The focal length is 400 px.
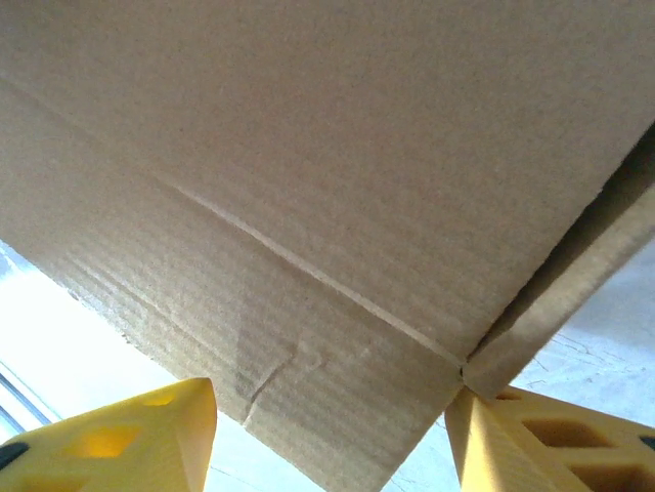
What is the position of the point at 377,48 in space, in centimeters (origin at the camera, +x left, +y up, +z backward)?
(-0.9, 3.4, -6.8)

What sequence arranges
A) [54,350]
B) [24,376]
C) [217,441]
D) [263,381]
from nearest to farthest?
1. [263,381]
2. [217,441]
3. [54,350]
4. [24,376]

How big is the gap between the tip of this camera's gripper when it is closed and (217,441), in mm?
119

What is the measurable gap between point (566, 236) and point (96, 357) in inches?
8.67

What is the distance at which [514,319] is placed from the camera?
7.1cm

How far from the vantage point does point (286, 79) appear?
0.075 metres

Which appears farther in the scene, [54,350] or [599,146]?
[54,350]

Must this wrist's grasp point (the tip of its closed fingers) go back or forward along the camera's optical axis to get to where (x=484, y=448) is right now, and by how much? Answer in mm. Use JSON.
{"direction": "back", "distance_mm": 22}

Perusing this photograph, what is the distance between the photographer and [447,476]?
0.140 meters

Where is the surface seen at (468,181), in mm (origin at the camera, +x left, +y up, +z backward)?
(-25, 11, -68)

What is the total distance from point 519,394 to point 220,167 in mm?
75

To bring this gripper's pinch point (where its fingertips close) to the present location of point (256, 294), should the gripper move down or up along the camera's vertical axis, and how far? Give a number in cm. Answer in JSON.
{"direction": "up", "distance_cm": 2.5}

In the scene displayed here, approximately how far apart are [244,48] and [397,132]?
0.113 feet

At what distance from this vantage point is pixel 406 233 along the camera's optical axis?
0.240ft

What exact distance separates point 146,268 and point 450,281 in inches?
2.78

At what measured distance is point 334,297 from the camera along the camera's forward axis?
0.261 ft

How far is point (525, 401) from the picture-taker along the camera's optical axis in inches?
2.94

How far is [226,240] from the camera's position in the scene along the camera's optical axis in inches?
3.43

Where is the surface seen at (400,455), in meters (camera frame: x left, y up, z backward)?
(-0.016, -0.043, -0.083)

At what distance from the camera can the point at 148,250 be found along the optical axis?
96 mm

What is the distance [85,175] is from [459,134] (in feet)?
0.290

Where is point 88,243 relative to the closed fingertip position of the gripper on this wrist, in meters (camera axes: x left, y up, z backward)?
(0.062, 0.036, -0.011)

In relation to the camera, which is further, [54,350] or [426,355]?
[54,350]

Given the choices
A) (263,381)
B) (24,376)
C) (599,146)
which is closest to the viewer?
(599,146)

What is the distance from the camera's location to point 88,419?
0.071 m

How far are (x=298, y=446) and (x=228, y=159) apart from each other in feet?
0.215
